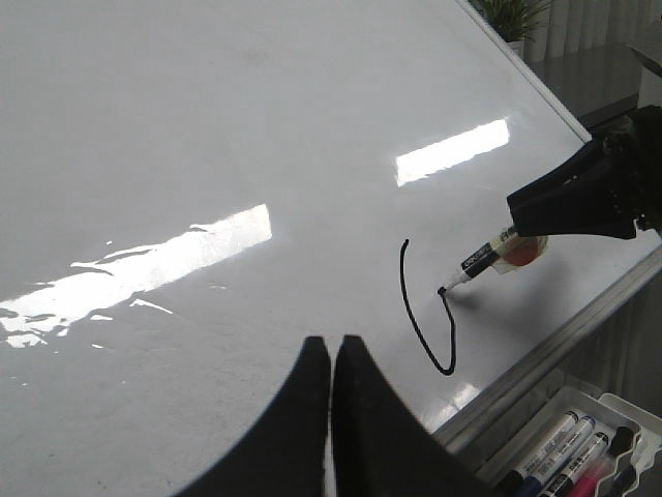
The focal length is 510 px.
How far off is the point at (150, 347) from whoever took this picture? [millimeters] The depth of the point at (150, 347) is 300mm.
What distance separates the point at (52, 152) from the camera? [millimeters] The camera is separated from the point at (52, 152) by 339mm.
Is the point at (497, 311) or is the point at (73, 304) the farther one from the camera? In this photo, of the point at (497, 311) and the point at (73, 304), the more distant one is the point at (497, 311).
Tell me how far it is between the point at (438, 432) and the point at (150, 347). [millimeters] Measured point to point, the point at (438, 432) and the point at (150, 347) are 190mm apart.
